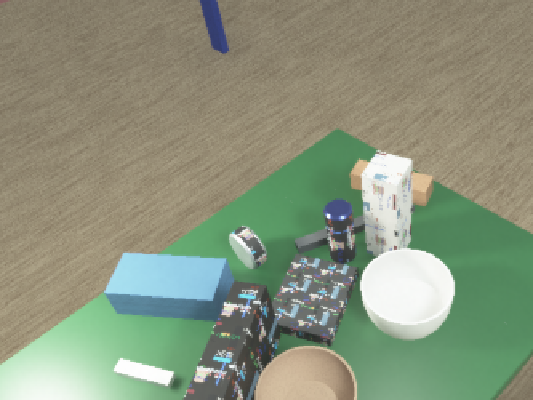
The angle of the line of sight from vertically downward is 46 degrees.
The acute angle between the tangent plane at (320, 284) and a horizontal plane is 0 degrees.
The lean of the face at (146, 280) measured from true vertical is 90 degrees.
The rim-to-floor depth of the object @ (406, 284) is 67 mm.
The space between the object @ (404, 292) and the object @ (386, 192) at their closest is 22 mm.
